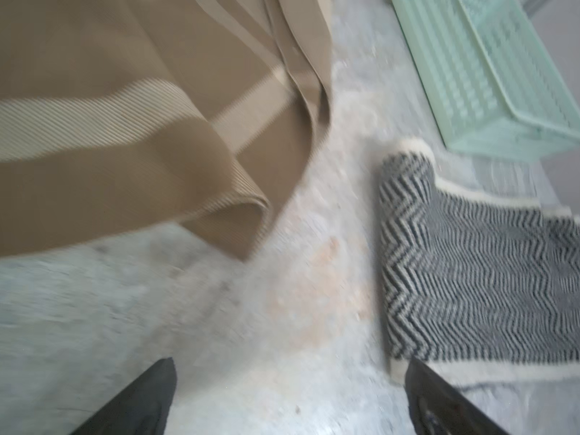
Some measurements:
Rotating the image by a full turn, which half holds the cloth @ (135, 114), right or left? Left.
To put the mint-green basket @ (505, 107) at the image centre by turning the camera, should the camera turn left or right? Right.
